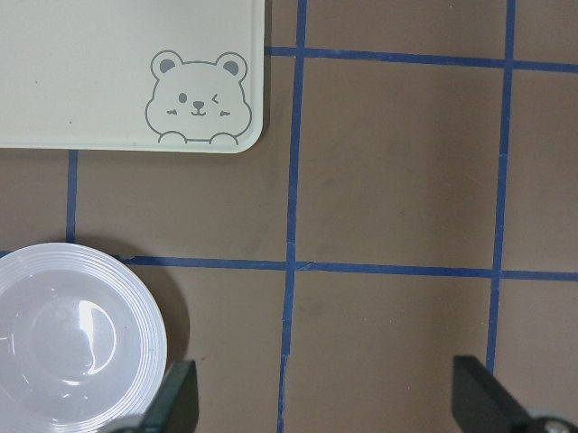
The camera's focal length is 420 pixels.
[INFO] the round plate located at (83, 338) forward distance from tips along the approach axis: 30cm
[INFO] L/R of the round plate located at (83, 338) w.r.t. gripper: left
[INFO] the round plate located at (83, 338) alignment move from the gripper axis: 24cm to the left, 11cm down
